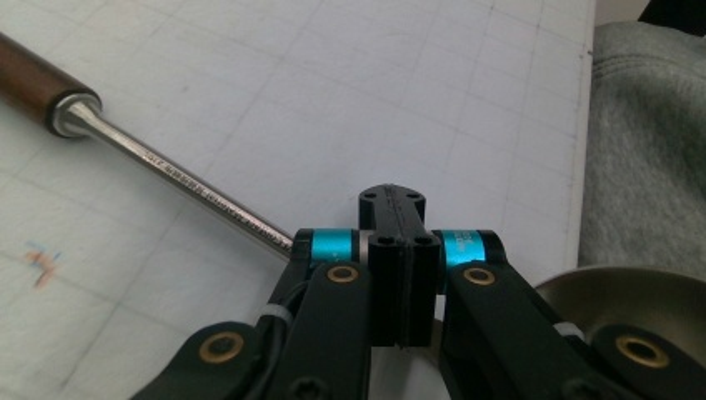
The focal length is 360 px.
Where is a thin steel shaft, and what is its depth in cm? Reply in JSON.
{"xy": [79, 120], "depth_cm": 10.8}
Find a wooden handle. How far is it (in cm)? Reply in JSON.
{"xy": [37, 85], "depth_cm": 10.5}
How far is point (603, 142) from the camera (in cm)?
19.6
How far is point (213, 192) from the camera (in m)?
0.107
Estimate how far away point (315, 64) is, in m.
0.140
